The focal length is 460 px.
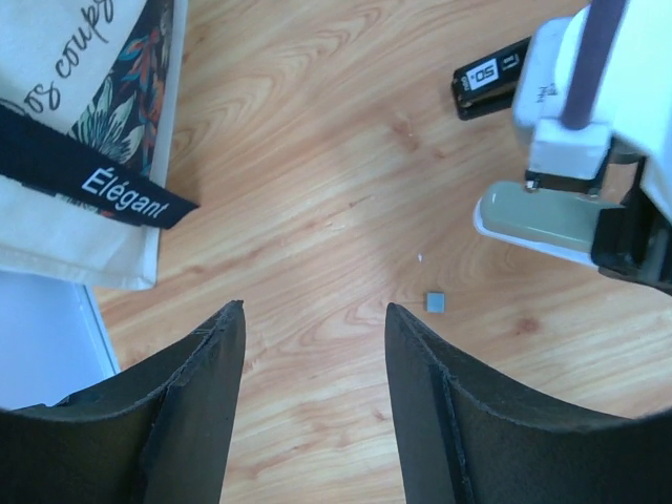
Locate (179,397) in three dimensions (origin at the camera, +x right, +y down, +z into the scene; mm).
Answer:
(-26, 24, 74)

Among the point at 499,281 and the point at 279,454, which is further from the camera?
the point at 279,454

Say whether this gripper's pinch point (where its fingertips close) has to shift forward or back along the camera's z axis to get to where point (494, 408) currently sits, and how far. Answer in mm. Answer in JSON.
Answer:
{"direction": "back", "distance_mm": 81}

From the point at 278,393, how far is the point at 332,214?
15.6cm

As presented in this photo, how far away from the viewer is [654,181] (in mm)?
138

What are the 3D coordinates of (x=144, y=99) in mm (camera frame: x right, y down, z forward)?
(-130, -103, 301)

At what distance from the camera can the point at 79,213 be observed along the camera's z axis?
30.4 cm

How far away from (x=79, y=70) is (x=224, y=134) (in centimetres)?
15.9

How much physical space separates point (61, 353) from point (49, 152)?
26.4 centimetres

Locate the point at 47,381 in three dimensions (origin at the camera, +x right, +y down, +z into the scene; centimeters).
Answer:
(-26.9, 12.1, 40.7)

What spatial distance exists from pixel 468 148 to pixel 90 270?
11.90 inches

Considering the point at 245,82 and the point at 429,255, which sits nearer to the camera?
the point at 429,255

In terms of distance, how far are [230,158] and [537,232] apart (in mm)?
253

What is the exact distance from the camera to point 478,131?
34.2 centimetres

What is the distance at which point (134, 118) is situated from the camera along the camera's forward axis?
297 mm

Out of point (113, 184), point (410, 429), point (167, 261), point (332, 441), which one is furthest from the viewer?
point (167, 261)

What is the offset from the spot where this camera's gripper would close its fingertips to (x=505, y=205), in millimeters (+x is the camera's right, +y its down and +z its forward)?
(108, -47, 125)

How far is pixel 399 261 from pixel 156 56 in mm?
227

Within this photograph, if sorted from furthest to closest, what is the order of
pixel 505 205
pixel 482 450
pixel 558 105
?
1. pixel 505 205
2. pixel 558 105
3. pixel 482 450

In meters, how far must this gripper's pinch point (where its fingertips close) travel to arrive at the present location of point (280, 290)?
0.23

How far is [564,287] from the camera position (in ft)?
1.07

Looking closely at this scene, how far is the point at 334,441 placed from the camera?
0.37 meters

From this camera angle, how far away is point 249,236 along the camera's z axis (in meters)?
0.39

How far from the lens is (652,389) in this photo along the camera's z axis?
12.32 inches

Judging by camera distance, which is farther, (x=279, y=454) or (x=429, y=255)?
(x=279, y=454)

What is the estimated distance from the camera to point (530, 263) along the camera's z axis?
0.33m

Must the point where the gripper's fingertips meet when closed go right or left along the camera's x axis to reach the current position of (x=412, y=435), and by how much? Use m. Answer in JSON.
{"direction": "right", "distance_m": 0.025}
